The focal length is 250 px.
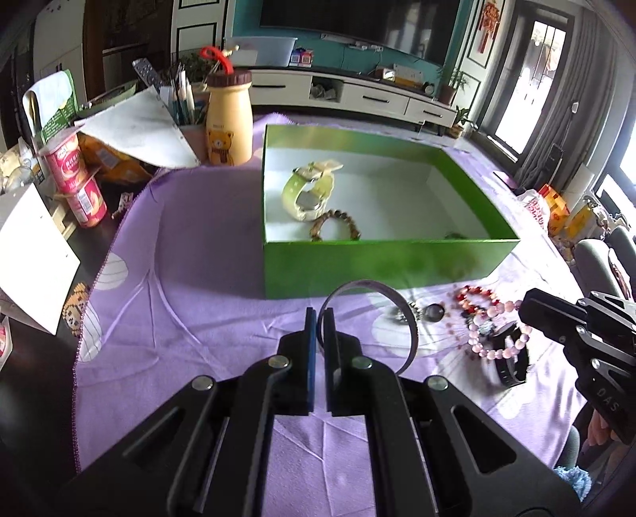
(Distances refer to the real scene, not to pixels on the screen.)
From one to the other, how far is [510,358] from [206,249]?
33.1 centimetres

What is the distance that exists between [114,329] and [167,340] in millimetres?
59

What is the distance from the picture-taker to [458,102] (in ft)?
6.357

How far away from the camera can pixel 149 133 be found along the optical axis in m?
0.252

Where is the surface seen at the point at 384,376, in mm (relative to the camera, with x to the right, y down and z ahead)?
(22, 41, 72)

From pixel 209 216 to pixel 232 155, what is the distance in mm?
118

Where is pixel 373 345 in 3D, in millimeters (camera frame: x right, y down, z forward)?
(47, 79, 193)

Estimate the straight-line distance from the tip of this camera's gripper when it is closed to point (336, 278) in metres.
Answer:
0.069

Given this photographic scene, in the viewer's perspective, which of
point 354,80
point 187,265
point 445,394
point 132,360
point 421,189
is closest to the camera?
point 445,394

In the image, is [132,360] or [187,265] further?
[187,265]

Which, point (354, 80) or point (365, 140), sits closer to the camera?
point (365, 140)

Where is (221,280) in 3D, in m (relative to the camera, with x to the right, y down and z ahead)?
(-0.087, 0.025, 0.209)

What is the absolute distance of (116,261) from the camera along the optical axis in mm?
195

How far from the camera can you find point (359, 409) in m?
0.068

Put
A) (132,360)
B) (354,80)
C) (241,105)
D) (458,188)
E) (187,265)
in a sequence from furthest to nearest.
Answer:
1. (354,80)
2. (458,188)
3. (241,105)
4. (187,265)
5. (132,360)

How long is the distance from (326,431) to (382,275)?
0.446 feet

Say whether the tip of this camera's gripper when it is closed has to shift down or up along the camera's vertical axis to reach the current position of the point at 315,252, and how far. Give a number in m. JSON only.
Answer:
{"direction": "up", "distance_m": 0.035}

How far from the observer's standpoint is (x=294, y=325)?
7.67 inches

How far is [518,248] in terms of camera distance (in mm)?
330

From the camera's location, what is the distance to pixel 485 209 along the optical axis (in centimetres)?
26.3

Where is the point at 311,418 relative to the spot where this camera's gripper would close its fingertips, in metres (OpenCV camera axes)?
(-0.004, 0.086, 0.018)

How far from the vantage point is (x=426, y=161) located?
352 mm

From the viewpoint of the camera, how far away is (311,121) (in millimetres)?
1629

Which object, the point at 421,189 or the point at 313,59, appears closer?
the point at 421,189

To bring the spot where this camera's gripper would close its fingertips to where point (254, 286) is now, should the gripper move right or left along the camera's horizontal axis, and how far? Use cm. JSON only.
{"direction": "left", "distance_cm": 5.7}

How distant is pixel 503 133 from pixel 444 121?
107.9 centimetres

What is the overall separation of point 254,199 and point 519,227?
19.81 inches
